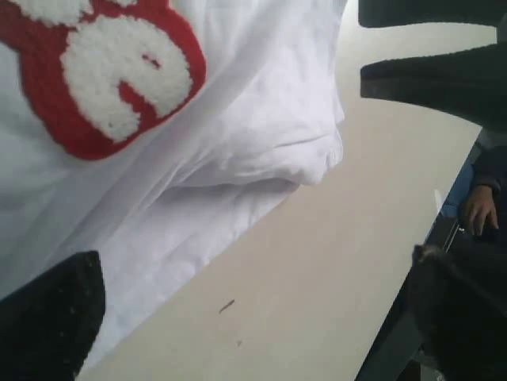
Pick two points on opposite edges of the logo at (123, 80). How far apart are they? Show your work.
True size ≈ 6.8 cm
Edge pixels: (20, 80), (204, 80)
Size in pixels = 204 - 20 = 184 px
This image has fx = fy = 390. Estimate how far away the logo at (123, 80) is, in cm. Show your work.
Depth = focal length × true size / size in pixels = 390 × 6.8 / 184 = 14.4 cm
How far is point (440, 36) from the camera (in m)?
0.535
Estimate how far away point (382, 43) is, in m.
0.401
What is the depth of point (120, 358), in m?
0.199
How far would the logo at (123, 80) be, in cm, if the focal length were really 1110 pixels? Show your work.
Depth = focal length × true size / size in pixels = 1110 × 6.8 / 184 = 41.0 cm
